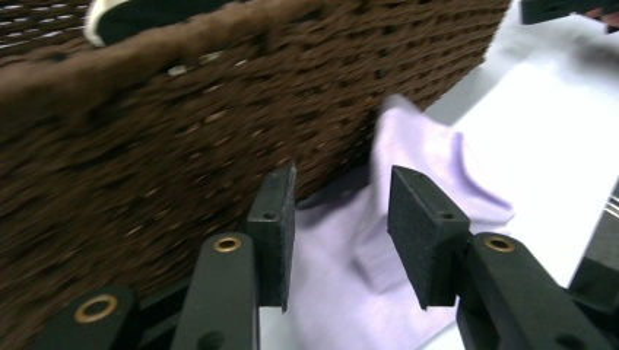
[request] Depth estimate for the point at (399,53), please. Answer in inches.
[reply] I'd estimate 6.5 inches.
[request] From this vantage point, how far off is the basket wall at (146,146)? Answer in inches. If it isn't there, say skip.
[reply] It's about 3.5 inches away.
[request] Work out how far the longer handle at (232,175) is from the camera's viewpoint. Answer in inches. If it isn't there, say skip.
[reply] skip
